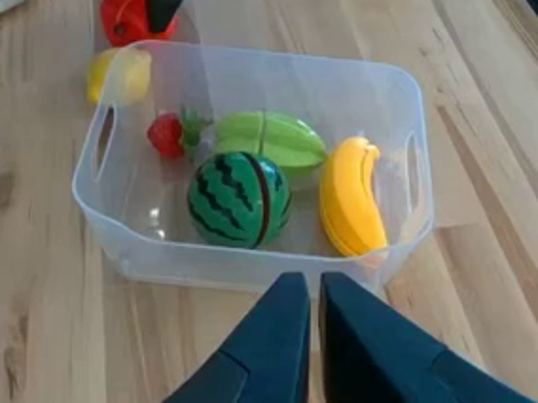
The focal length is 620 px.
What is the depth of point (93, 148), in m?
0.37
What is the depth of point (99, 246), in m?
0.41
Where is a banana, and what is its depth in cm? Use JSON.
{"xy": [353, 222], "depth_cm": 38.5}
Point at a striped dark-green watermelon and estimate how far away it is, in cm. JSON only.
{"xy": [239, 193], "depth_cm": 38.2}
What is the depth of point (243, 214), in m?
0.38
